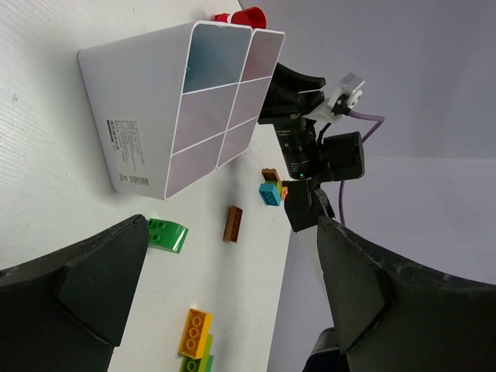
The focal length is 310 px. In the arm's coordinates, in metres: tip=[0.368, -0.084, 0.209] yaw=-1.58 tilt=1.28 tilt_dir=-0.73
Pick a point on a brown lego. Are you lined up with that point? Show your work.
Brown lego: pixel (231, 232)
Going straight down, the gripper lands at: (3, 202)
Error right in the picture ≈ 0.350 m
Error up in the picture ≈ -0.092 m
Picture right, in the arm's axes = (cos(yaw), sin(yaw)) = (cos(-1.58), sin(-1.58)) = (-0.009, -1.000)
Picture up, in the arm's axes = (-sin(yaw), cos(yaw)) = (1.000, -0.009)
Move = error right × picture right + error up × picture up = 0.350 × (-0.009, -1.000) + (-0.092) × (1.000, -0.009) = (-0.095, -0.349) m
Goal = tip + move = (0.368, -0.084) + (-0.095, -0.349) = (0.273, -0.433) m
Length of the move = √((-0.095)² + (-0.349)²) = 0.362 m
Lined up (within 0.02 m)? 0.362 ≥ 0.02, so no
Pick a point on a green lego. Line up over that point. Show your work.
Green lego: pixel (166, 234)
Going straight down, the gripper lands at: (3, 202)
Error right in the picture ≈ 0.149 m
Error up in the picture ≈ -0.053 m
Picture right, in the arm's axes = (cos(yaw), sin(yaw)) = (cos(-1.58), sin(-1.58)) = (-0.009, -1.000)
Picture up, in the arm's axes = (-sin(yaw), cos(yaw)) = (1.000, -0.009)
Move = error right × picture right + error up × picture up = 0.149 × (-0.009, -1.000) + (-0.053) × (1.000, -0.009) = (-0.054, -0.149) m
Goal = tip + move = (0.368, -0.084) + (-0.054, -0.149) = (0.314, -0.233) m
Length of the move = √((-0.054)² + (-0.149)²) = 0.158 m
Already lined up (within 0.02 m)? 0.158 ≥ 0.02, so no
